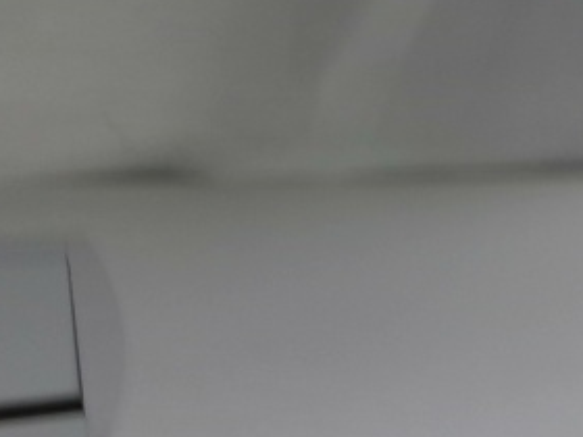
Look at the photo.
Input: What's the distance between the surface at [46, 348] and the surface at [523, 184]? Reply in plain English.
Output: The Euclidean distance from the surface at [46, 348] to the surface at [523, 184] measures 30.3 centimeters.
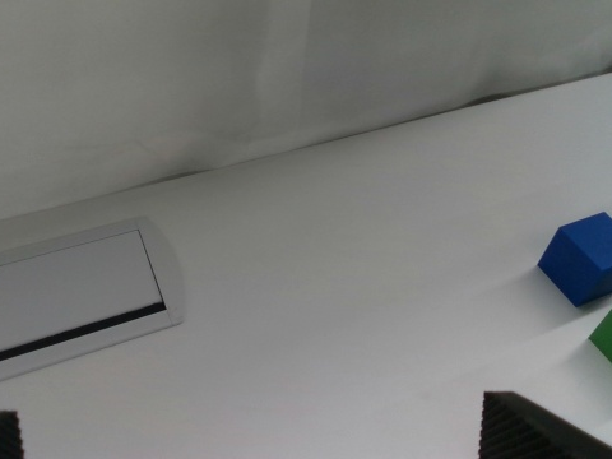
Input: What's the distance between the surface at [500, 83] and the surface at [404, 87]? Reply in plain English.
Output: The Euclidean distance from the surface at [500, 83] to the surface at [404, 87] measures 13.2 centimeters.
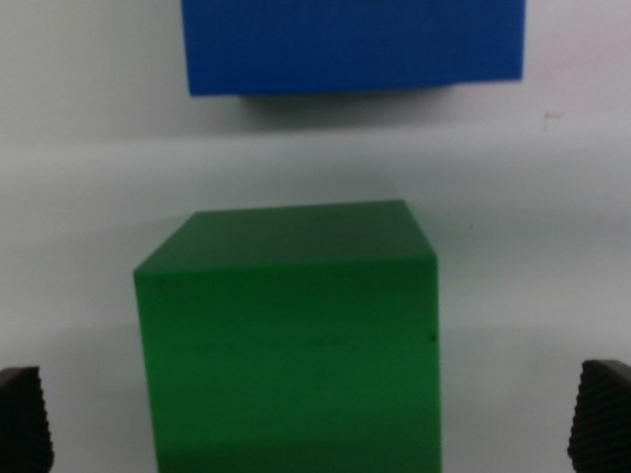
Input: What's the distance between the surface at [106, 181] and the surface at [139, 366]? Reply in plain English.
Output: The Euclidean distance from the surface at [106, 181] to the surface at [139, 366] measures 4.9 centimeters.
